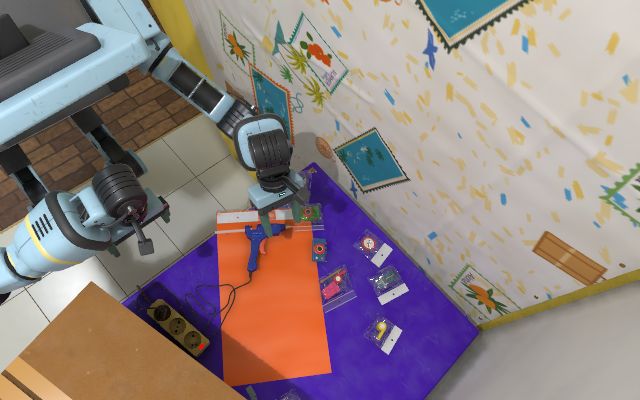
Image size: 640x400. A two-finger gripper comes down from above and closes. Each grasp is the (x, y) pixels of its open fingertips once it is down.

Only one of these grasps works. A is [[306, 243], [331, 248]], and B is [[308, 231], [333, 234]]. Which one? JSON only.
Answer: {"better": "A", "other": "misses"}

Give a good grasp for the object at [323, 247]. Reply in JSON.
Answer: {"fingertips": [[307, 248], [330, 250]]}

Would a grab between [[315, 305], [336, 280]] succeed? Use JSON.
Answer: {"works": false, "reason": "finger_hits_object"}

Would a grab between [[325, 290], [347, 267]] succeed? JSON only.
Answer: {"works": false, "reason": "finger_hits_object"}

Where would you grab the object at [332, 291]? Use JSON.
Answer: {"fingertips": [[320, 271], [339, 301]]}

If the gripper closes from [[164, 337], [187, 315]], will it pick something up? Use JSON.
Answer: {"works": true}

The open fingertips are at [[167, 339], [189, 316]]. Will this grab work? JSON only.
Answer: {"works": true}

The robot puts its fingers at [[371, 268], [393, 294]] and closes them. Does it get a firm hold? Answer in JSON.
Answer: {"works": true}

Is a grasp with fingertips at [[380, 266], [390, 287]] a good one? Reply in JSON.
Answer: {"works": true}

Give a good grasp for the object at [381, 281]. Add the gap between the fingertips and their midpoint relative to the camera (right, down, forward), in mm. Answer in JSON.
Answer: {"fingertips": [[380, 265], [390, 288]], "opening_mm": 65, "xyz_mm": [169, 198, 1160]}

